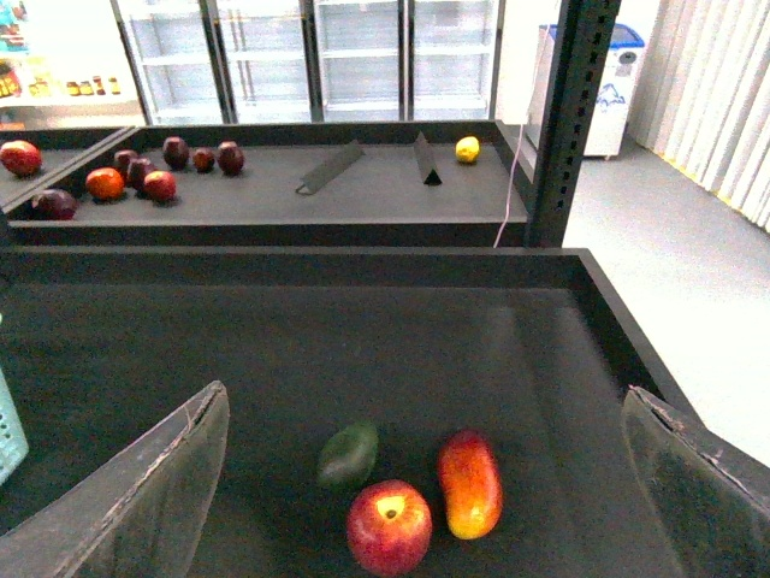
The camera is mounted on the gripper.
| move to the dark green fruit at (350, 454) in tool frame | left: 5 cm, down: 34 cm, forward: 28 cm |
| gripper tip distance to the red-orange-yellow mango at (469, 482) | 43 cm |
| the red apple at (389, 526) distance from fingertips | 39 cm |
